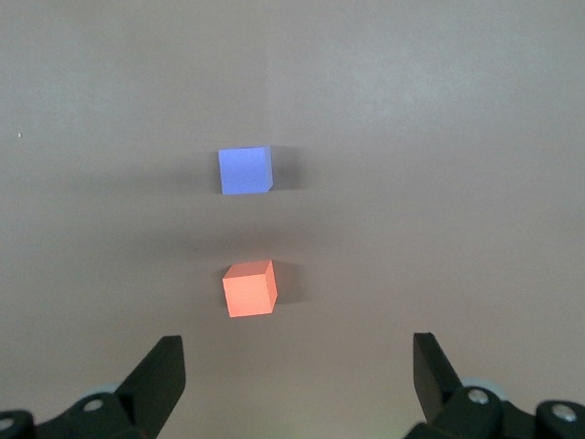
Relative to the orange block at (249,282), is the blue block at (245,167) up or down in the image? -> Up.
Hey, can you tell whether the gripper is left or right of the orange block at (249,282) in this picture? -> Right.
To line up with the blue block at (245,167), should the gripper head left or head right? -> Left.
